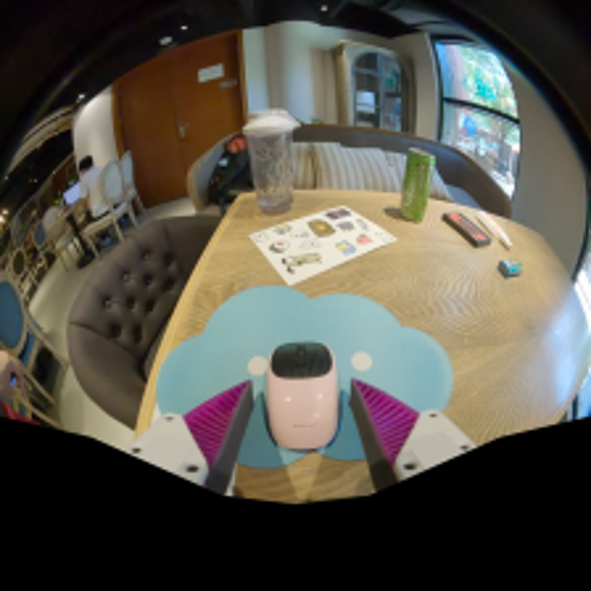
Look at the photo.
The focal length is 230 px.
In this image, the depth of the point at (x=344, y=133) is roughly 1.162 m.
The distance of the point at (x=133, y=183) from the point at (x=481, y=349) is about 3.485 m.
The distance between the camera and the point at (x=133, y=183) comes out to 2.203 m.
Of the point at (x=280, y=463) and the point at (x=418, y=360), the one in front from the camera's view is the point at (x=280, y=463).
The range from the camera to the point at (x=294, y=172) is 1.123 m.
